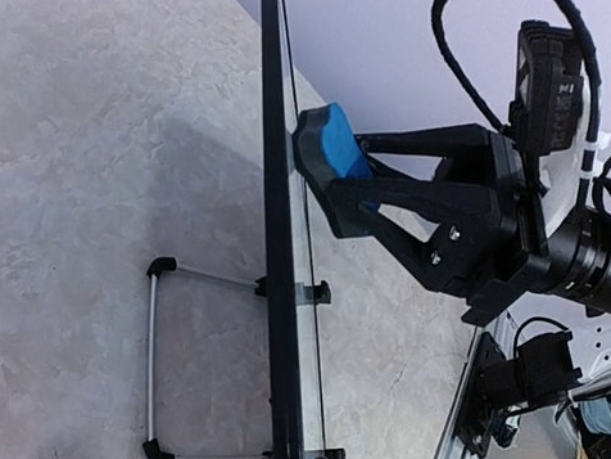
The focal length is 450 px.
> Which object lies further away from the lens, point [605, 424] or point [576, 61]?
point [605, 424]
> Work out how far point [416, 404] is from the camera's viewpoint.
47.2 centimeters
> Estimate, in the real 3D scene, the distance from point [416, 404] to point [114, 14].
54.9 centimeters
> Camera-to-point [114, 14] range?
43.6 centimeters
